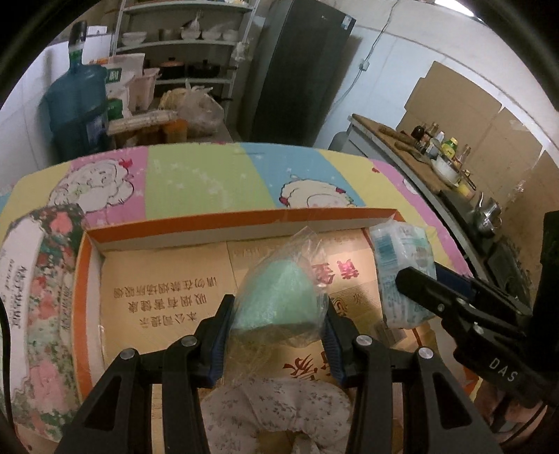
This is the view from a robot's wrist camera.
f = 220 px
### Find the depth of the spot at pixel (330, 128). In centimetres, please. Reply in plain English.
Maybe 178.0 centimeters.

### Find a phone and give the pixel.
This photo doesn't show any phone.

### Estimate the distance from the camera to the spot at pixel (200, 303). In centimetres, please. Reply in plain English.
The depth is 13.3 centimeters.

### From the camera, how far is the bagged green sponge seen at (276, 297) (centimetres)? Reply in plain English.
Its depth is about 9.0 centimeters.

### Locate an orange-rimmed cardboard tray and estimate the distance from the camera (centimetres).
(241, 224), 15.7 centimeters

